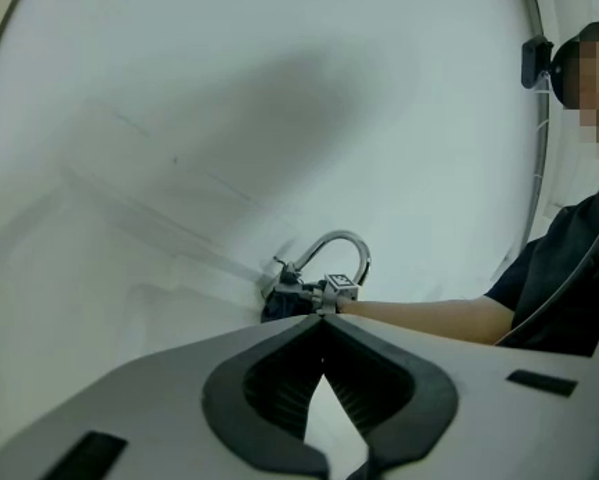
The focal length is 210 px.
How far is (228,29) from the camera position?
0.251 metres

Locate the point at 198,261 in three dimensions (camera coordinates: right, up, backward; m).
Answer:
(-0.227, -0.052, -0.460)

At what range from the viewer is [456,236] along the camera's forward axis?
3.182ft

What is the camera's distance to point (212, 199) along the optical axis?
1.356 ft

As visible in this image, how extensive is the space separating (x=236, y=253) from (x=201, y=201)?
0.492 feet

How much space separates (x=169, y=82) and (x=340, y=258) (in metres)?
0.602

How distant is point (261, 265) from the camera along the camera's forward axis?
1.786 ft

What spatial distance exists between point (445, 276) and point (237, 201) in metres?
1.331

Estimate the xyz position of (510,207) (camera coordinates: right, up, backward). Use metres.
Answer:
(1.843, 0.230, -1.302)

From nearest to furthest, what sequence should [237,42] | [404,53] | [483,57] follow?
[237,42], [404,53], [483,57]

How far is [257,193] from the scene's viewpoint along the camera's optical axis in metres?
0.443

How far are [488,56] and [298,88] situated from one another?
0.912m

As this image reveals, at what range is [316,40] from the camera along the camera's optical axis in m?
0.307

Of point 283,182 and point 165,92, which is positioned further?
point 283,182

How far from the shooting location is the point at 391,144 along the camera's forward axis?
0.505 m

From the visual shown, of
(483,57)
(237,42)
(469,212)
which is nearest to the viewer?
(237,42)

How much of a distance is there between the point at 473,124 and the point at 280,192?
0.849m

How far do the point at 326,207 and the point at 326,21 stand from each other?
43.0 cm

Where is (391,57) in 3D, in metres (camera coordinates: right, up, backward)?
(0.223, 0.449, -0.372)

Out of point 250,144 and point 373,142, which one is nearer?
point 250,144

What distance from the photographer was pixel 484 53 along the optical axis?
1.476ft

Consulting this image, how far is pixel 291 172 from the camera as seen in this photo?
0.446 meters
